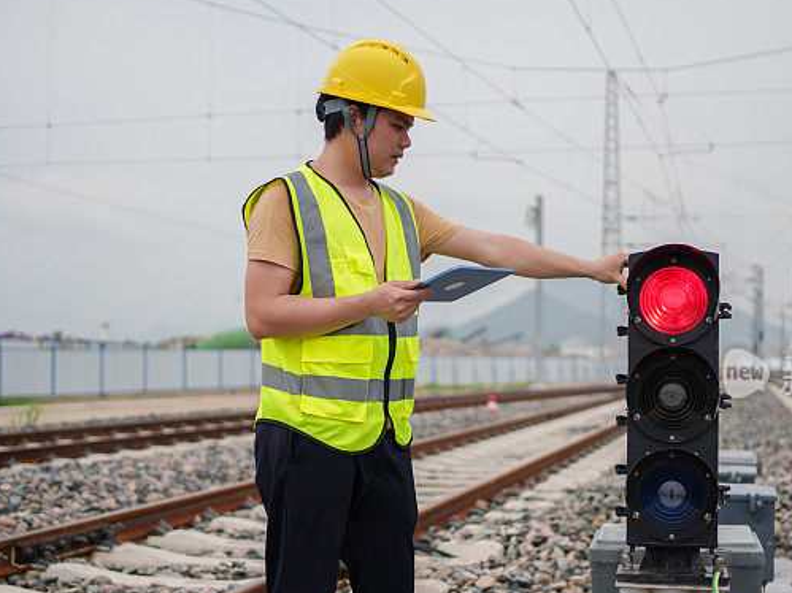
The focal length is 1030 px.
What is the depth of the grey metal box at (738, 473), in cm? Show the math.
Edges: (718, 473), (758, 475)
Actual size ≈ 21.3 cm
Apparent size = √((758 - 718)² + (475 - 473)²) = 40 px
Distance from the camera = focal length · actual size / apparent size = 1030 · 21.3 / 40 = 548.5 cm
